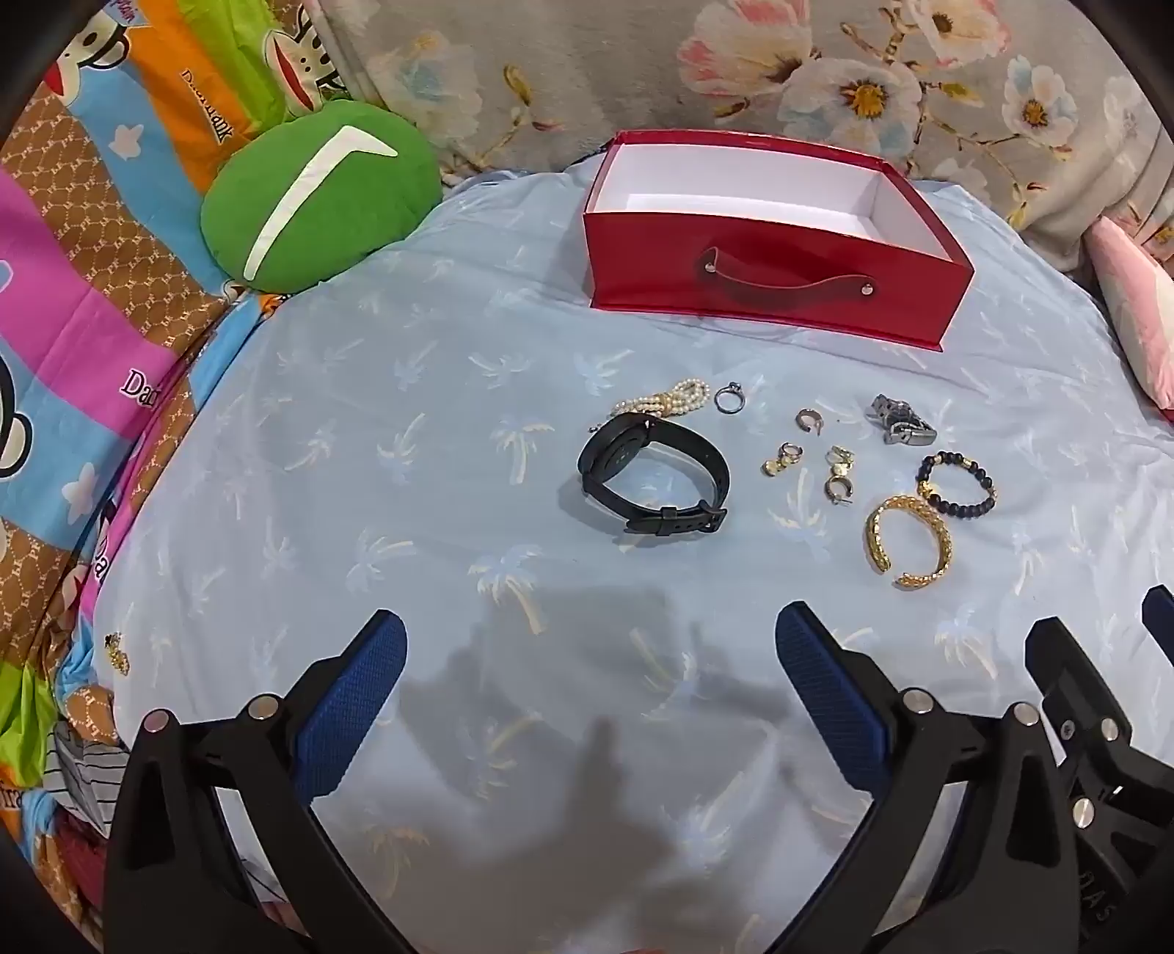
Which direction, left or right, in the image should the black watch be carried to place it onto the gold cuff?
=> right
True or false: from the camera, it is false that the black watch is left of the gold cuff?
=> false
